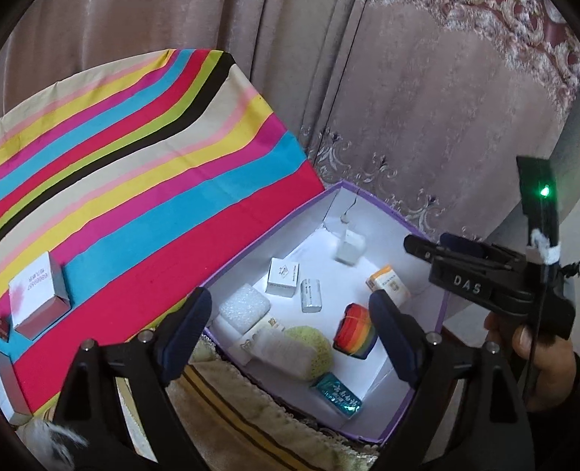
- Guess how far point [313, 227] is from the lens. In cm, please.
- Roughly 39.8 cm.
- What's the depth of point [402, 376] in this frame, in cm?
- Roughly 7.0 cm.
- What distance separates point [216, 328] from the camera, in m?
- Roughly 0.275 m.
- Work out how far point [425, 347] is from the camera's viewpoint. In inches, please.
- Roughly 2.7 in.
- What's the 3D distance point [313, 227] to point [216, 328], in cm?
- Roughly 23.1 cm.
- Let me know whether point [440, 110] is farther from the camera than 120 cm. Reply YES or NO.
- NO.
